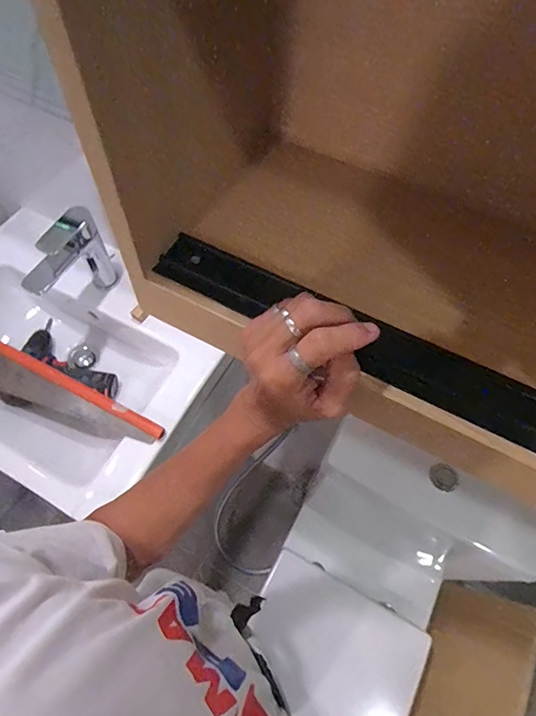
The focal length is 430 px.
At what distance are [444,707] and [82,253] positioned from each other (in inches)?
45.45

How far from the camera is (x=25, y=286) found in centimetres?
65.7

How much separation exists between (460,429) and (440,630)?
90.9 cm

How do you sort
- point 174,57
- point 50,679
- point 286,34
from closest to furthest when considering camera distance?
point 50,679 → point 174,57 → point 286,34

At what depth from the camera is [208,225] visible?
1.264ft

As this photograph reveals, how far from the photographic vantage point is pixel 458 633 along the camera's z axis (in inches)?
37.99

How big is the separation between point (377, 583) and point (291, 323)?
0.926 m

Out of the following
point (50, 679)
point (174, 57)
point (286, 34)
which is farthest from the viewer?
point (286, 34)

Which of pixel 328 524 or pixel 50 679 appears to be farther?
pixel 328 524

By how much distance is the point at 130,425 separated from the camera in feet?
2.159

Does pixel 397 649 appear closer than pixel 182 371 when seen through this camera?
No

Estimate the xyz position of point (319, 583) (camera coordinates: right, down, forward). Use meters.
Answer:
(0.118, 0.517, 0.967)

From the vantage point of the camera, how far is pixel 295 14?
317 millimetres

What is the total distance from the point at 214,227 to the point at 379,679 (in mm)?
951

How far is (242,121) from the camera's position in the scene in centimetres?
34.3

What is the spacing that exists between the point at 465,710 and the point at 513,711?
9.0 centimetres

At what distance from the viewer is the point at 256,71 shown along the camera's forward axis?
330 millimetres

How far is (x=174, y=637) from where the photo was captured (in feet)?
0.881

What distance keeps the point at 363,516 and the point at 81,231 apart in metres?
0.819

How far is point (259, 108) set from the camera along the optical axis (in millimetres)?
347

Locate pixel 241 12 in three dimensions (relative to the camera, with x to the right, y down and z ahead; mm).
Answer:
(-18, -228, 294)

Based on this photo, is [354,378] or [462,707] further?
[462,707]

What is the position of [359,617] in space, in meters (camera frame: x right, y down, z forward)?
(0.198, 0.564, 0.920)
